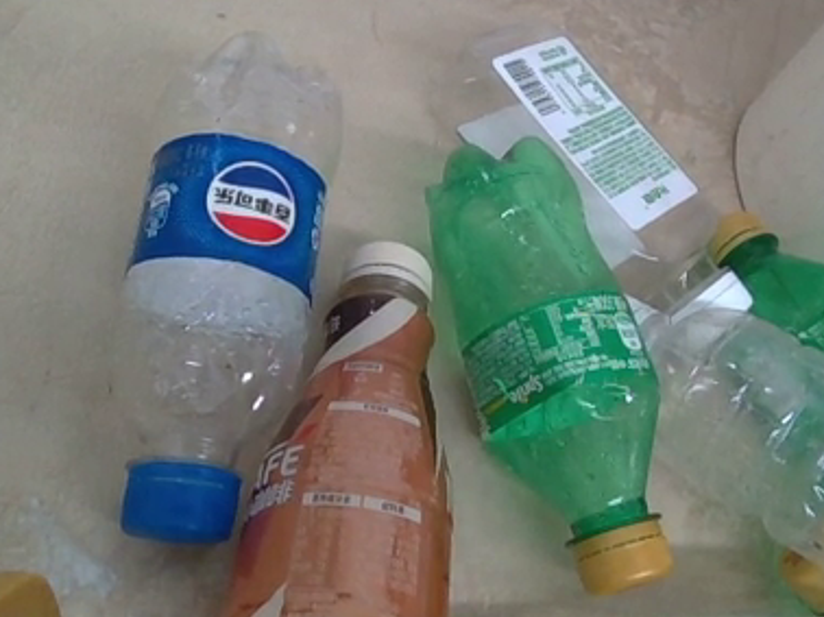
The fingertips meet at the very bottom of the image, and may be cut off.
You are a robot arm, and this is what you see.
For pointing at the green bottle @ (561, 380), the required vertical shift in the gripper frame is down.
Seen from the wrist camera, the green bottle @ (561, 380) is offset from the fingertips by 1.1 in right.
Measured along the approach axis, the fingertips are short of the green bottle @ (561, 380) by 6.3 in.
